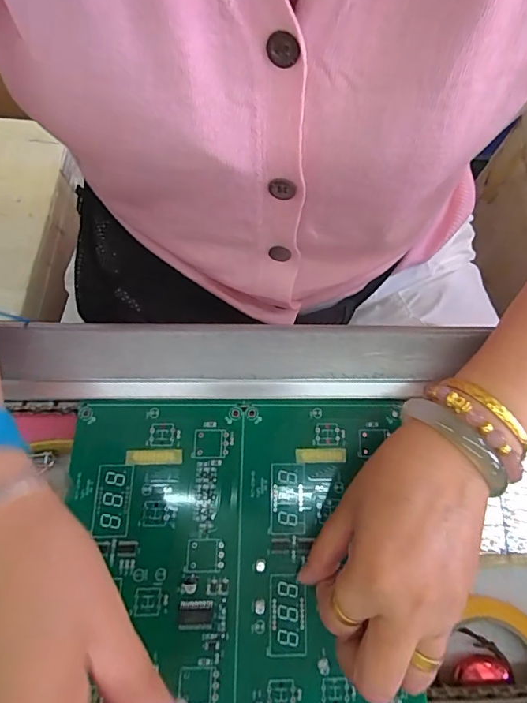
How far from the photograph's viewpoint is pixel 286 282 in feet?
1.07

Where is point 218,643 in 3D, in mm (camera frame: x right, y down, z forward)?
(-23, 155, 271)

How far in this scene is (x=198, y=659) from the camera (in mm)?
269

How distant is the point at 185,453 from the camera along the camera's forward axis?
0.30 m

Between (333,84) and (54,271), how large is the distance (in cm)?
49.1

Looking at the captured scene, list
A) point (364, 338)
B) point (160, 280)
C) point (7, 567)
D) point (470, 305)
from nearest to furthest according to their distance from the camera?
point (7, 567) < point (364, 338) < point (160, 280) < point (470, 305)

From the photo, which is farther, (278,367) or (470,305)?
(470,305)

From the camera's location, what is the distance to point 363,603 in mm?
213

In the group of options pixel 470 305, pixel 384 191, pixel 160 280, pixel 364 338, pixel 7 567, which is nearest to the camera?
pixel 7 567

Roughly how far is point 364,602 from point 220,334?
0.543 ft

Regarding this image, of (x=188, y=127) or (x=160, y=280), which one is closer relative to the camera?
(x=188, y=127)

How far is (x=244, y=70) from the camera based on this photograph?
0.20 m

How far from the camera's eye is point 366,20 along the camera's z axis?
18.4cm

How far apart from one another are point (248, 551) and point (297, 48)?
26.2 centimetres

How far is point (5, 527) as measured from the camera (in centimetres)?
18.4

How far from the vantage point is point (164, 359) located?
29.8 centimetres

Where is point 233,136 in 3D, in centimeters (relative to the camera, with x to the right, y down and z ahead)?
(-1.5, -10.6, 22.1)

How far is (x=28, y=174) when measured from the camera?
0.59 meters

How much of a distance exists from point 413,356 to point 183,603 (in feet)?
0.64

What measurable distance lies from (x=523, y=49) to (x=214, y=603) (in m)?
0.32

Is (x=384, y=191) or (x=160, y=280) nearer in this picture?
(x=384, y=191)

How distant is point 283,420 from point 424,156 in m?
0.17

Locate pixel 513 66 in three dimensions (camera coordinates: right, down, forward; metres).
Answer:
(0.111, -0.127, 0.190)
